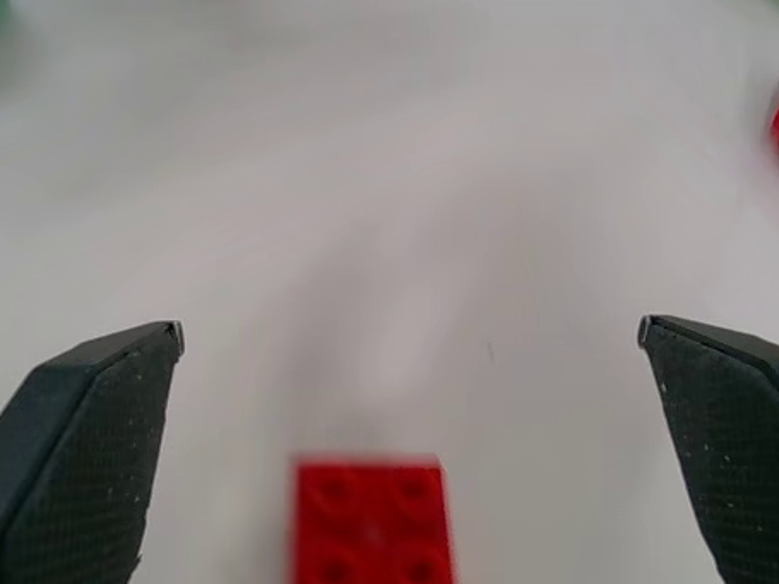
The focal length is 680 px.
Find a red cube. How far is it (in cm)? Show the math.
Location: (368, 550)
Edge pixels: (288, 558), (452, 558)
Size in the image = 452 − 288 = 164 px
True size ≈ 3.1 cm
Distance = focal length × true size ÷ size in the image = 680 × 3.1 ÷ 164 = 12.9 cm
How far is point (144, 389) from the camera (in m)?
0.088
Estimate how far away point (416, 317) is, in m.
0.210
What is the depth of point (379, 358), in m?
0.198
